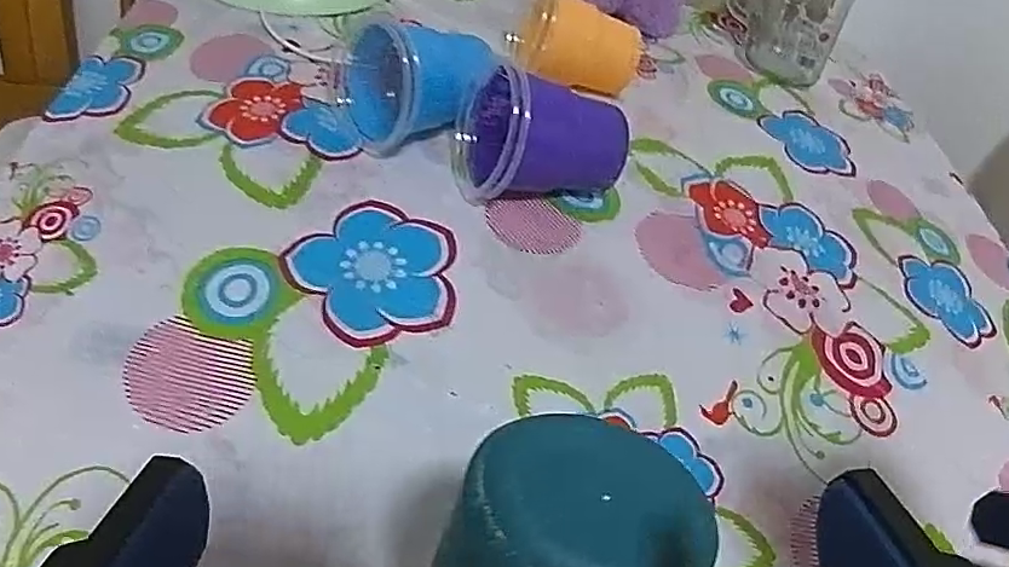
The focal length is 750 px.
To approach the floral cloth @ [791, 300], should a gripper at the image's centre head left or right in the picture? right
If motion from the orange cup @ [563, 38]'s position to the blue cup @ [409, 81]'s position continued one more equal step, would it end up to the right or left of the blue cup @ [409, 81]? left
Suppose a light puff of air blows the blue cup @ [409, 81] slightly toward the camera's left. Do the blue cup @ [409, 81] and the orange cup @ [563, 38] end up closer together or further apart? further apart
